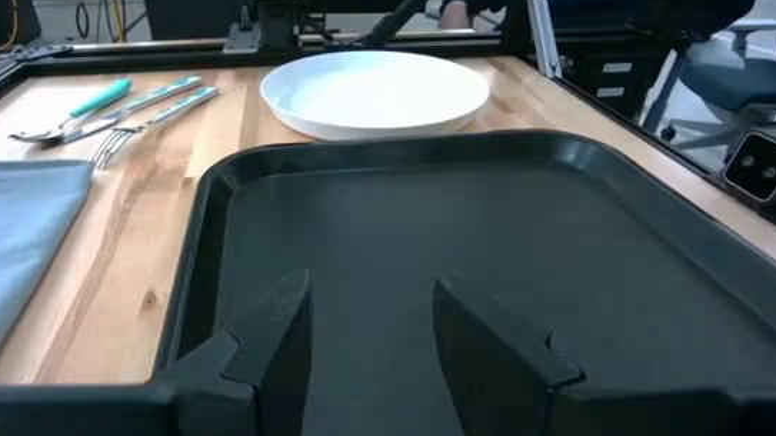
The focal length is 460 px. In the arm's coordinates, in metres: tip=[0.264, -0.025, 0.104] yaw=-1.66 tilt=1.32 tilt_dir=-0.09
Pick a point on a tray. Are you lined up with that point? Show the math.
Tray: at (522, 213)
Spot straight below the gripper: below the picture
Offset right in the picture ≈ 0.132 m
Offset up in the picture ≈ 0.208 m
Picture right, in the arm's axes = (cos(yaw), sin(yaw)) = (cos(-1.66), sin(-1.66)) = (-0.089, -0.996)
Picture up, in the arm's axes = (-sin(yaw), cos(yaw)) = (0.996, -0.089)
Move = offset right × picture right + offset up × picture up = 0.132 × (-0.089, -0.996) + 0.208 × (0.996, -0.089) = (0.195, -0.150) m
Goal = tip + move = (0.264, -0.025) + (0.195, -0.150) = (0.459, -0.175) m
Distance to move = √(0.195² + (-0.150)²) = 0.246 m
Lined up (within 0.02 m)? 0.246 ≥ 0.02, so no
